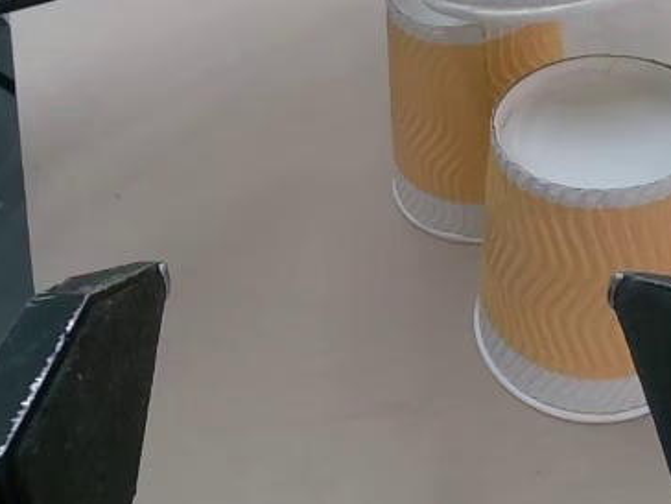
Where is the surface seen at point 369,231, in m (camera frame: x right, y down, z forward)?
(0.013, -0.008, 0.283)

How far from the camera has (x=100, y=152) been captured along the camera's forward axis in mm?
349

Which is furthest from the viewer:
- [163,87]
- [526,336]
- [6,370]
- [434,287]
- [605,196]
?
[163,87]

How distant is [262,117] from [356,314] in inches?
5.08

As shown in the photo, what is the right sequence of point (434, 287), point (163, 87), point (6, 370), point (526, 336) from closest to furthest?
point (6, 370) < point (526, 336) < point (434, 287) < point (163, 87)

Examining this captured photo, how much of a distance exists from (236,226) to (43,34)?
0.233 metres

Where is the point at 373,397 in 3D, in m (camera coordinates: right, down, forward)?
(0.012, 0.046, 0.234)

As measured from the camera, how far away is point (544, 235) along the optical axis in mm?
187

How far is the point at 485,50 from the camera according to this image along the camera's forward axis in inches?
8.79

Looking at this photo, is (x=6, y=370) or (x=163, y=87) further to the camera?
(x=163, y=87)

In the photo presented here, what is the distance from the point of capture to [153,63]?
1.297 ft

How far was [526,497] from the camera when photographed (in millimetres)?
204

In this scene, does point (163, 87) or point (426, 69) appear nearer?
point (426, 69)

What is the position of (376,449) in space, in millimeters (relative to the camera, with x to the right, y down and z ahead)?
(13, 60, 222)

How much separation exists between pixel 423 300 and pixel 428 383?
3.4cm

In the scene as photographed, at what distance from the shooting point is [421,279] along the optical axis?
0.863 feet

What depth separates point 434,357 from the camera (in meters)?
0.240

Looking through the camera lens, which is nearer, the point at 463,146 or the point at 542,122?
the point at 542,122

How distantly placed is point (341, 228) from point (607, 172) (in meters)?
0.132

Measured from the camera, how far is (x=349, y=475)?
0.717 ft

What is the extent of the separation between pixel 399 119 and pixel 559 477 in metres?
0.130

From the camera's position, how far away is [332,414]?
233mm
